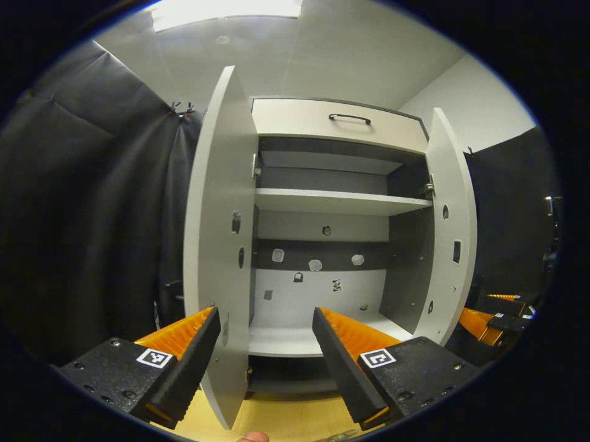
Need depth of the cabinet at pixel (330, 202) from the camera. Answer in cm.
About 51.2cm
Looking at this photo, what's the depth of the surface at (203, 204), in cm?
About 14.8cm
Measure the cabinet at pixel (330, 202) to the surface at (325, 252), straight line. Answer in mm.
About 231mm
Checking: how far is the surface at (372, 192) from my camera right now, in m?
About 0.675m
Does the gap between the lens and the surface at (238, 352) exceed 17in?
No
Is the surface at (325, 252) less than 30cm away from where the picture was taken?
No
